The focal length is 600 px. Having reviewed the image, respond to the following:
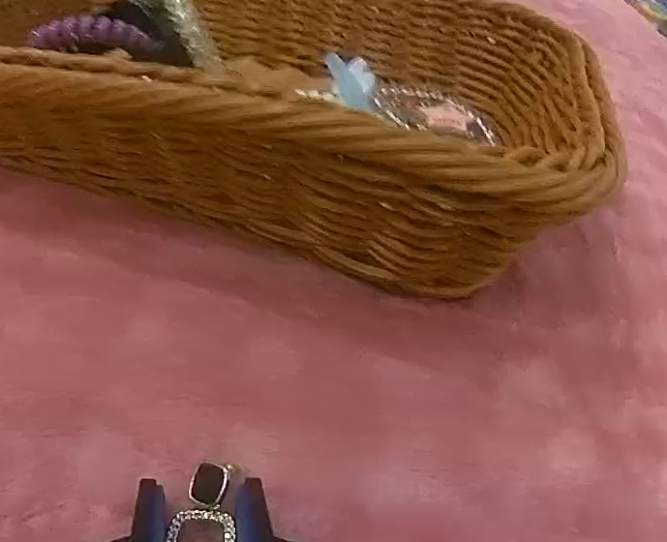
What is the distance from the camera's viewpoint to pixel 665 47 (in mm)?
577

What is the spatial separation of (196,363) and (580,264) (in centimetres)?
14.5

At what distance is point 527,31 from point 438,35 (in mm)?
44

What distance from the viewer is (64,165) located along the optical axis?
0.660 ft

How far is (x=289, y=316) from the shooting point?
0.169 meters

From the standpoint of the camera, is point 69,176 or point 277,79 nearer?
point 69,176

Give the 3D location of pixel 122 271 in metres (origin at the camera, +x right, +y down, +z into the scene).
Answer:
(-0.064, -0.001, 0.174)

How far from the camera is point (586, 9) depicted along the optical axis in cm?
61.8

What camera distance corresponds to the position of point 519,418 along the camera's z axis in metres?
0.153

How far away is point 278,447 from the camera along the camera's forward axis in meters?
0.135

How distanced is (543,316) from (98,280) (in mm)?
141

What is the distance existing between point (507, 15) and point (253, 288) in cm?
19.3

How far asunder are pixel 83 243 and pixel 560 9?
0.582 m

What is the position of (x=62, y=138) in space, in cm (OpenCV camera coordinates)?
(-9.0, -4.8, 18.6)

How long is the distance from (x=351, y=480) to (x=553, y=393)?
0.223 feet

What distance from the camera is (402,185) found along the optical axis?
140 millimetres

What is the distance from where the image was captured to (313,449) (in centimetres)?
13.7

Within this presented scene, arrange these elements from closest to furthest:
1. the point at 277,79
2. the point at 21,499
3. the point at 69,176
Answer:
the point at 21,499, the point at 69,176, the point at 277,79

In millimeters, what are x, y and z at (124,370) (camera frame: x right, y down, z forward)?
(-54, 25, 146)

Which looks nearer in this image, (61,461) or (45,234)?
(61,461)

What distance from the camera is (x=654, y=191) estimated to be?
27.3 centimetres

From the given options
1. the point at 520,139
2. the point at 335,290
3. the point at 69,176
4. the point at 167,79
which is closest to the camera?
the point at 167,79

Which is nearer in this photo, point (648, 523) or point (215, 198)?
point (648, 523)
